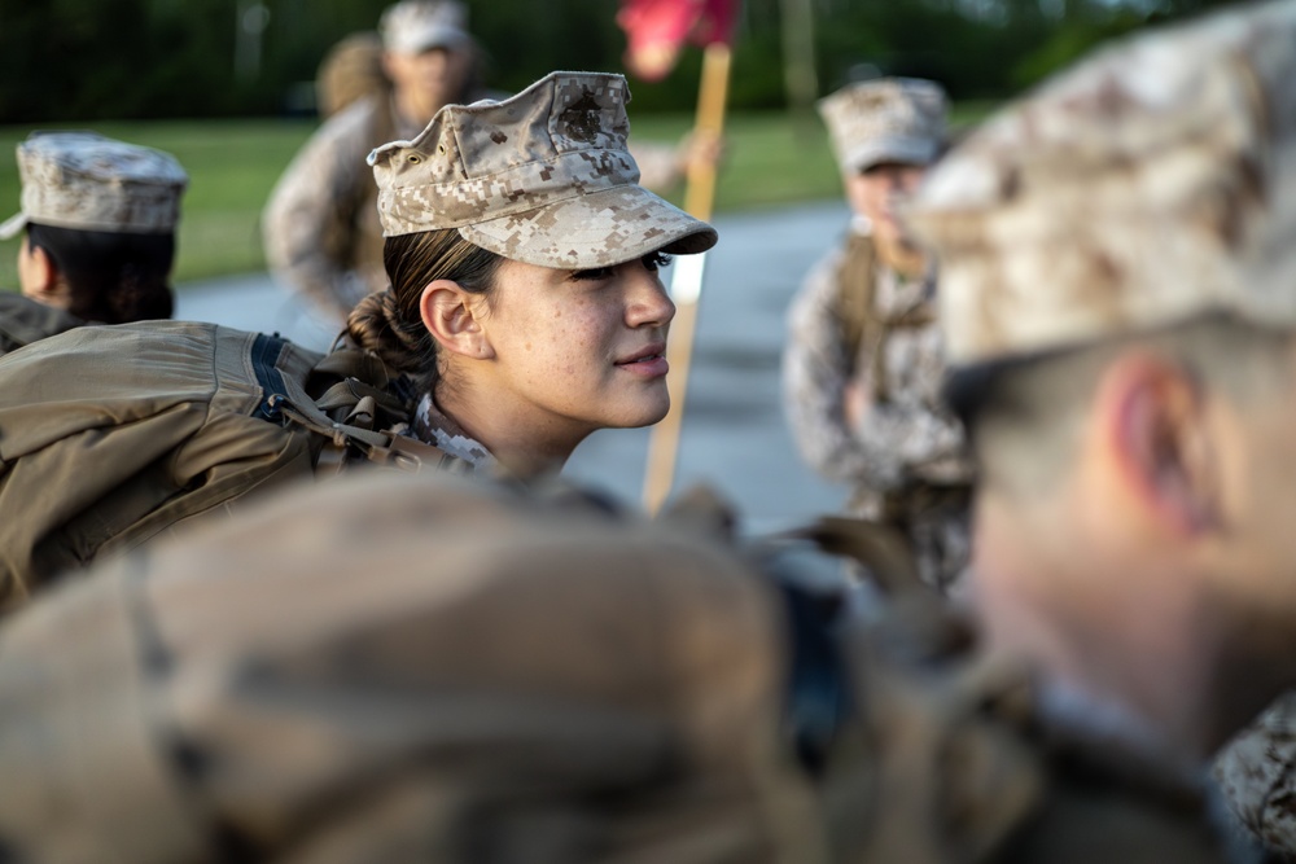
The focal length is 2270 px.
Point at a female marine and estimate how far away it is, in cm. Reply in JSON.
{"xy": [524, 275], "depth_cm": 178.8}
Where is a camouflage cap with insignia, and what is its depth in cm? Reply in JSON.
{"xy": [535, 179], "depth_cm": 178.1}
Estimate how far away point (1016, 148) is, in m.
1.284
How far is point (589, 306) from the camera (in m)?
1.790
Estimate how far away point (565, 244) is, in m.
1.770
